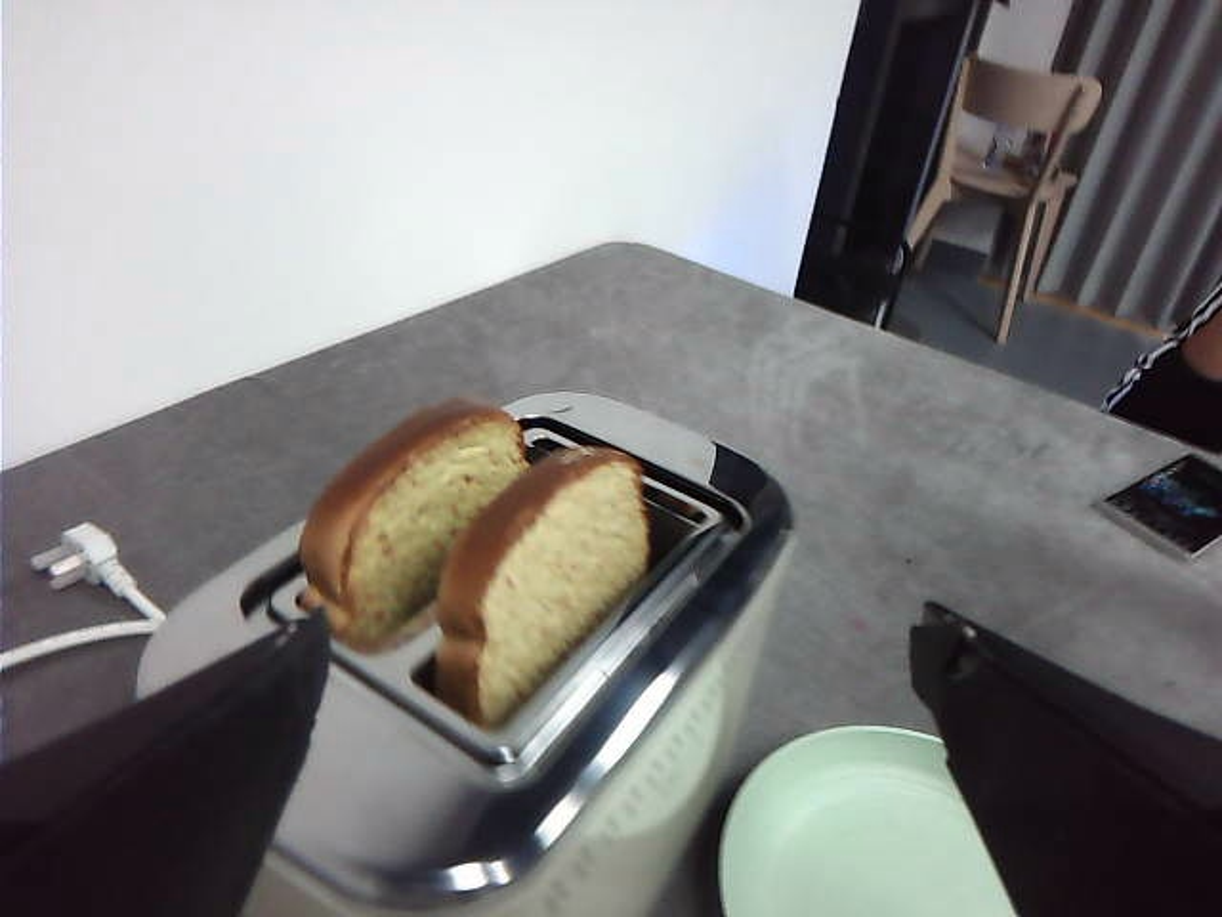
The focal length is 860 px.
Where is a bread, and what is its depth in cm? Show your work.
Position in the image: (554, 553)
Edge pixels: (436, 677), (637, 465)
Span in pixels = sqrt((637 - 436)**2 + (677 - 465)**2) = 292 px
Physical span ~ 10.5 cm
Depth = focal length * physical span / span in pixels = 860 * 10.5 / 292 = 30.9 cm
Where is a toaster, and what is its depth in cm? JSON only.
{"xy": [566, 810], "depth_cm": 25.0}
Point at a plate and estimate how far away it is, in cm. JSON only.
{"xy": [850, 822], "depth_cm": 45.9}
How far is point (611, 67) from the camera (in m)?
1.004
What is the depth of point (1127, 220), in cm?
305.7
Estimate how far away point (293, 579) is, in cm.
30.9
